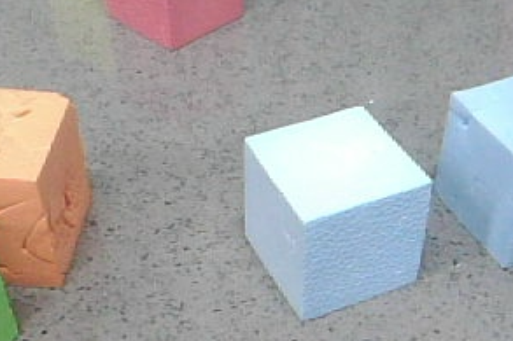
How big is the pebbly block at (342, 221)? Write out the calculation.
Physical size ≈ 8.1 cm
Edge pixels: (309, 121), (368, 298)
Apparent size = √((368 − 309)² + (298 − 121)²) = 187 px
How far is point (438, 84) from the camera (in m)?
0.501
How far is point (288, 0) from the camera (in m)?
0.564
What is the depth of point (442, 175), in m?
0.418
